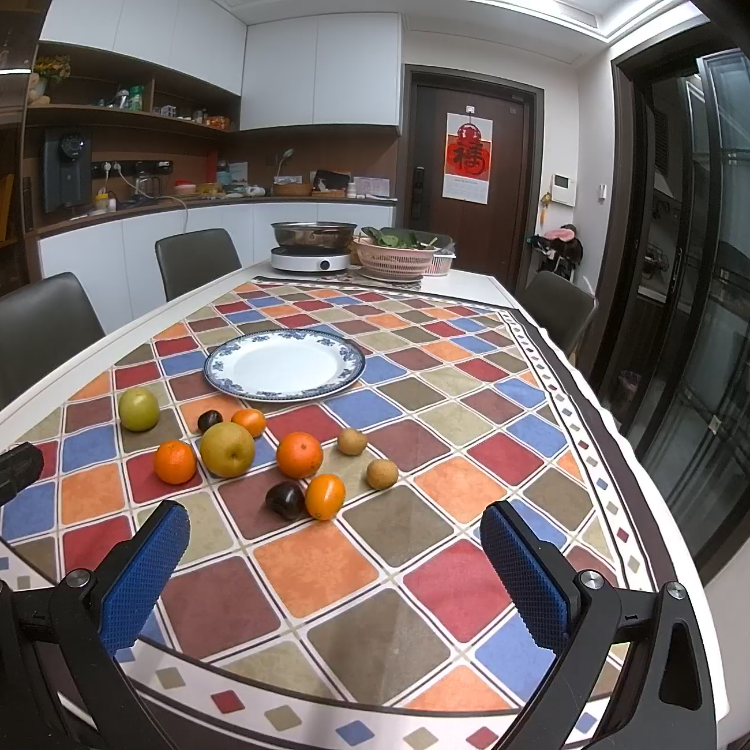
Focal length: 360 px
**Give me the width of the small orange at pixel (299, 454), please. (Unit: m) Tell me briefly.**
About 0.039 meters across.

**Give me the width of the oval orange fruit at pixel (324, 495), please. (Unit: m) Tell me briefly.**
About 0.028 meters across.

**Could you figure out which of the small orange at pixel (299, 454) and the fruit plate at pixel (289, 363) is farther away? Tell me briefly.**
The fruit plate is the farther one.

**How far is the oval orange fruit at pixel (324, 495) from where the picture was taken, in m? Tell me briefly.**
About 0.260 meters from the camera.

